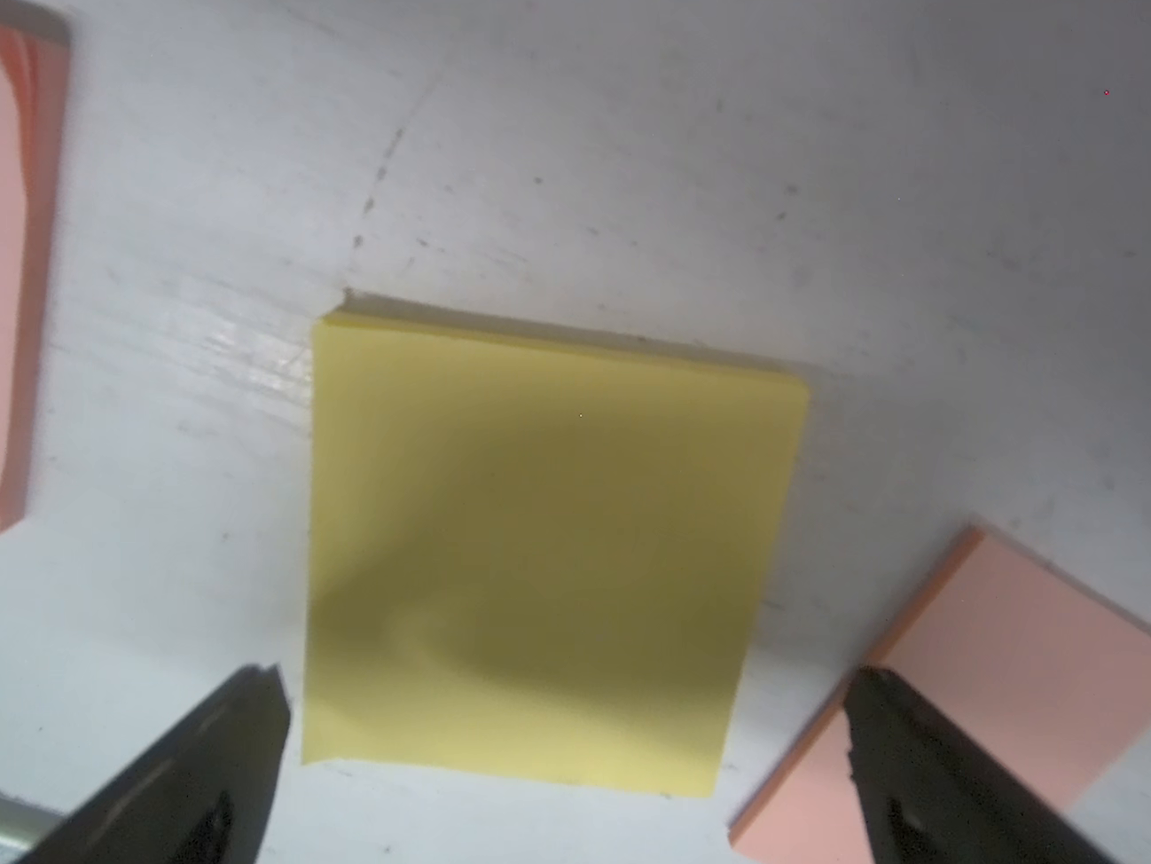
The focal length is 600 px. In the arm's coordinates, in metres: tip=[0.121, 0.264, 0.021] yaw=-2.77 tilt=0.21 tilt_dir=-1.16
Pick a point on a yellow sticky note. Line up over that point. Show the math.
Yellow sticky note: at (549, 491)
Going straight down, the gripper lands at: (552, 652)
Gap right in the image: about -0.002 m
Gap up in the image: about 0.029 m
Image right, in the arm's axes = (cos(yaw), sin(yaw)) = (cos(-2.77), sin(-2.77)) = (-0.932, -0.363)
Image up, in the arm's axes = (-sin(yaw), cos(yaw)) = (0.363, -0.932)
Move = gap right * image right + gap up * image up = -0.002 * (-0.932, -0.363) + 0.029 * (0.363, -0.932) = (0.012, -0.026) m
Target = tip + move = (0.121, 0.264) + (0.012, -0.026) = (0.133, 0.238) m
Length of the move = sqrt(0.012^2 + (-0.026)^2) = 0.029 m
Lined up already (within 0.02 m)? 0.029 >= 0.02, so no
